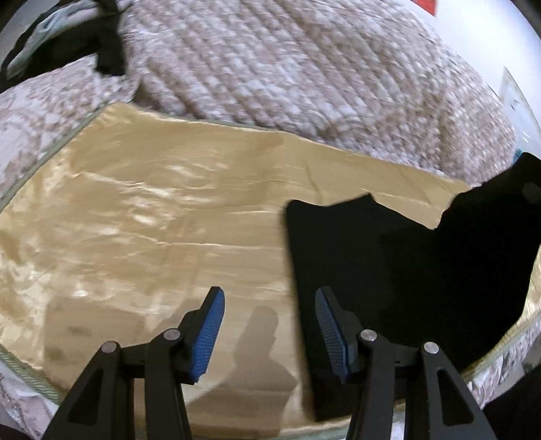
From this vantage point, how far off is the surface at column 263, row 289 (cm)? The camera is separated from the surface at column 263, row 289 by 16.2 cm.
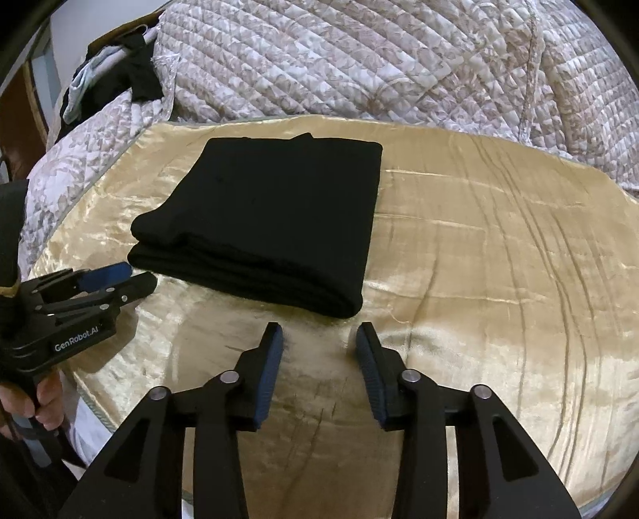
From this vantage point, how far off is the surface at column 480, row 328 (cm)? The camera is separated from the surface at column 480, row 328 by 11.1 cm.
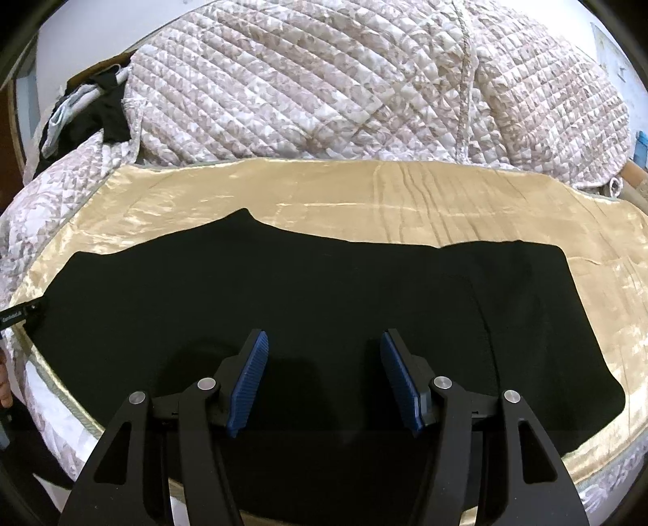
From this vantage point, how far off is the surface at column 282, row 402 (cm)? The camera is separated from the surface at column 282, row 402 by 11.2 cm.
